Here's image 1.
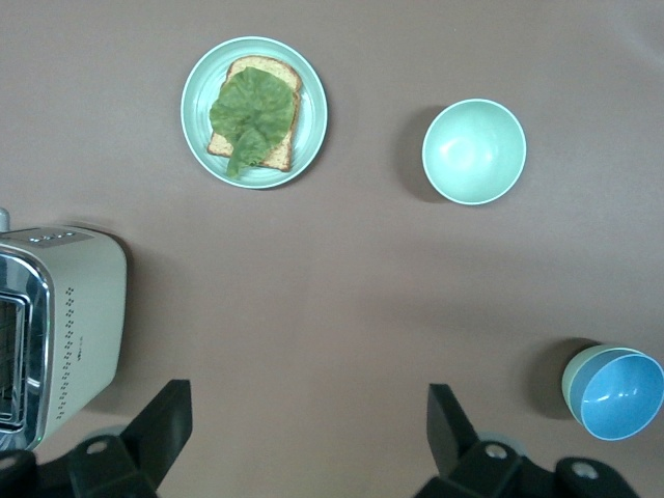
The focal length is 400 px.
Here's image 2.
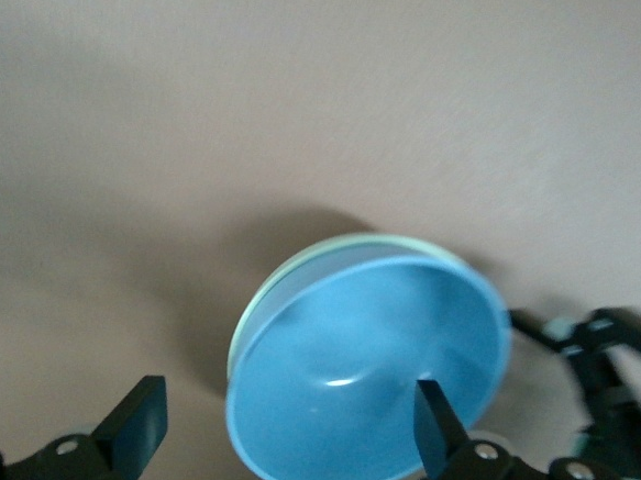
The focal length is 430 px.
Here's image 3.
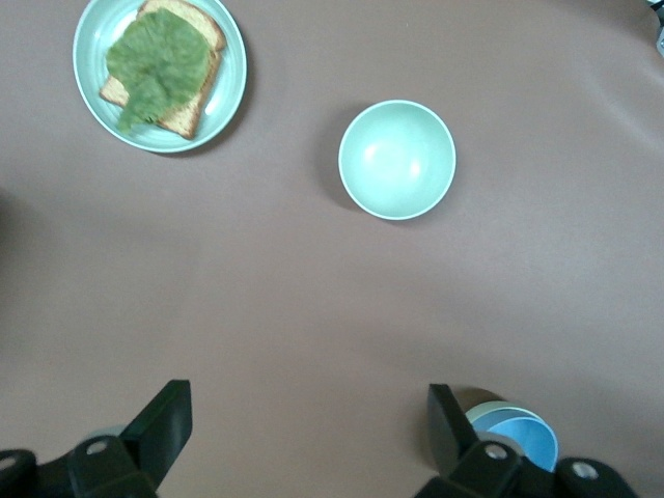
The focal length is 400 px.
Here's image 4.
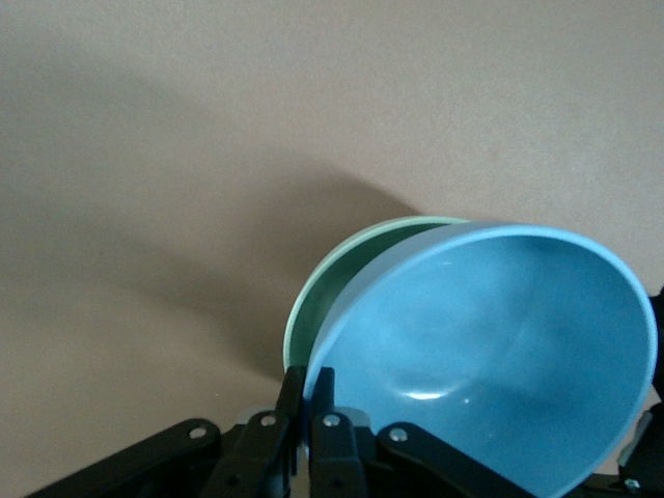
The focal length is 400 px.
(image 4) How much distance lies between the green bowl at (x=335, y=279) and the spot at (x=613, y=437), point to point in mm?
around 125 mm
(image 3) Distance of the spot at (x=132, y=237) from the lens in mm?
around 517 mm
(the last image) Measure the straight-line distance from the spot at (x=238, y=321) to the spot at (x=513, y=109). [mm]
around 196 mm
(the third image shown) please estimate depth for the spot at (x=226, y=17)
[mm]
around 466 mm
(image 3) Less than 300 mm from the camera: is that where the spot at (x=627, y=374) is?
nope
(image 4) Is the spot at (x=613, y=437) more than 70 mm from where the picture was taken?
yep
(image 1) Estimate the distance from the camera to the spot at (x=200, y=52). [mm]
around 554 mm
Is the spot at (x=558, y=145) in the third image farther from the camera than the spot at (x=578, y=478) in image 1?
yep
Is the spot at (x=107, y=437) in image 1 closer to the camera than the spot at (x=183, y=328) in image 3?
yep
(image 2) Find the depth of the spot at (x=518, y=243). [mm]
around 257 mm
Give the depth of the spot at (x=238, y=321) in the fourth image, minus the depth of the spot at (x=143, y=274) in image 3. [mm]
-283 mm
